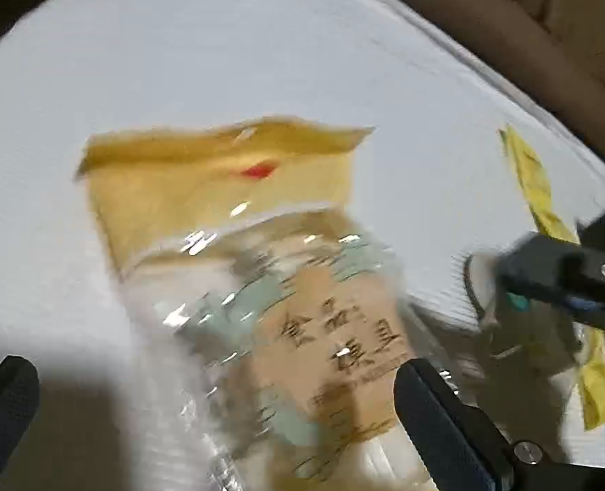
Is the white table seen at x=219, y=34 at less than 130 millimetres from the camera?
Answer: no
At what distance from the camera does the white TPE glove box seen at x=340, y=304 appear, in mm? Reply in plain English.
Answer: I can't tell, because I don't see any white TPE glove box.
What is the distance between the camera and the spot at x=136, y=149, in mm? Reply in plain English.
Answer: The spot at x=136, y=149 has a depth from the camera of 175 millimetres.
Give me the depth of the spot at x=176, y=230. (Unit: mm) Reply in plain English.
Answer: The estimated depth of the spot at x=176, y=230 from the camera is 172 millimetres.
